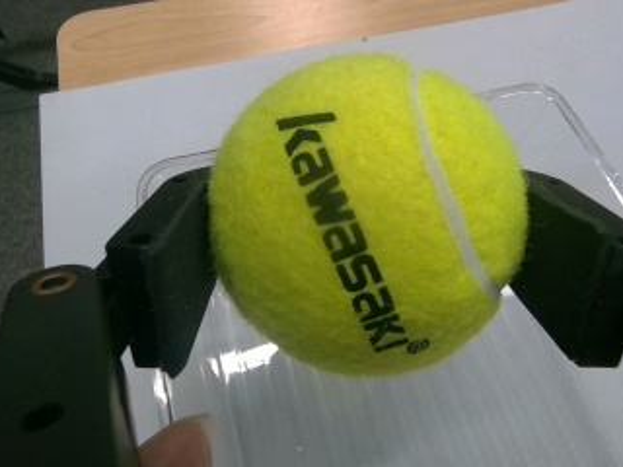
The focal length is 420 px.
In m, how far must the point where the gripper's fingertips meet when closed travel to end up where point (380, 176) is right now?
0.034

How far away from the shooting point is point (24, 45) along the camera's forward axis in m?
1.321

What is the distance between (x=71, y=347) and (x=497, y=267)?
7.4 cm

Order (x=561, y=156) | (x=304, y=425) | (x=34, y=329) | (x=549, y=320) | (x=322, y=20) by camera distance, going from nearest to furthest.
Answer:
(x=34, y=329)
(x=549, y=320)
(x=304, y=425)
(x=561, y=156)
(x=322, y=20)

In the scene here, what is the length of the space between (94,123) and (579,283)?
0.263 metres

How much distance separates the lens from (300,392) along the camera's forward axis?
180 mm

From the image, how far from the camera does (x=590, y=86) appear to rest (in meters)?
0.261

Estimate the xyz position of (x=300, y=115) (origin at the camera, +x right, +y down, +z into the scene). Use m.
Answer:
(-0.002, -0.022, 0.079)

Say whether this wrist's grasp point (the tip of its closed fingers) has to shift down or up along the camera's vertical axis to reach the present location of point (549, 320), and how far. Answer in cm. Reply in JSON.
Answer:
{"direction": "down", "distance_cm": 2.3}

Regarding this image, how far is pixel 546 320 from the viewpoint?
0.091 meters

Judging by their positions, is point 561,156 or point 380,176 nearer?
point 380,176

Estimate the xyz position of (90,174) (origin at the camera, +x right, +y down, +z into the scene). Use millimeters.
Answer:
(-122, -33, 240)

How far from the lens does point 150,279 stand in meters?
0.077

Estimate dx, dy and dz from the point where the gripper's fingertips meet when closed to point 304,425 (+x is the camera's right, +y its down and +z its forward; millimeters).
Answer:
(-13, 84, 67)

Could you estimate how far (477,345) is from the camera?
0.189 metres

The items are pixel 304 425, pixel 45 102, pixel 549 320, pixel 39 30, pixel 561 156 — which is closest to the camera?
pixel 549 320

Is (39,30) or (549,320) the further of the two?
(39,30)

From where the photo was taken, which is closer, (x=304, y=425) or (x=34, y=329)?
(x=34, y=329)

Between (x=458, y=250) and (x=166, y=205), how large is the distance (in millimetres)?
59

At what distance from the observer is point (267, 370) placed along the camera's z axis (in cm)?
18.4

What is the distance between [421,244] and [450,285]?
10 millimetres

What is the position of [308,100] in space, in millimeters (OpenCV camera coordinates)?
(0, -25, 80)

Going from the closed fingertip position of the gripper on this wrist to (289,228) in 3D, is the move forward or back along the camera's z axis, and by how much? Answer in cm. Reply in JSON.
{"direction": "back", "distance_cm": 2.8}

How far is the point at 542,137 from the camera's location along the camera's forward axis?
0.242m

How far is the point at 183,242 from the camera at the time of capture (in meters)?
0.087

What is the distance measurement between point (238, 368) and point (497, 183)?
0.467ft

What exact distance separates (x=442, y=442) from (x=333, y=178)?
0.476 ft
